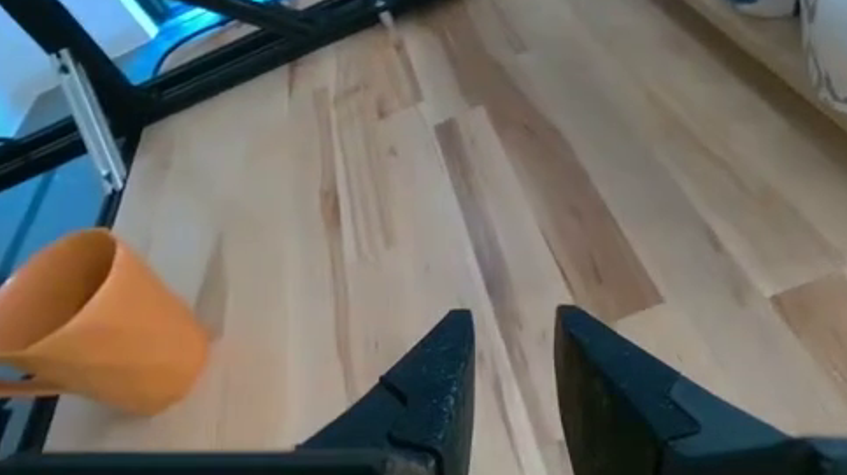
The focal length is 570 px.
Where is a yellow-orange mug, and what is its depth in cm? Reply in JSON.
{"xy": [85, 323], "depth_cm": 29.7}
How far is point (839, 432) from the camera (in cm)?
23.5
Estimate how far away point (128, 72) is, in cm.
68.2
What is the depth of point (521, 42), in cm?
50.6
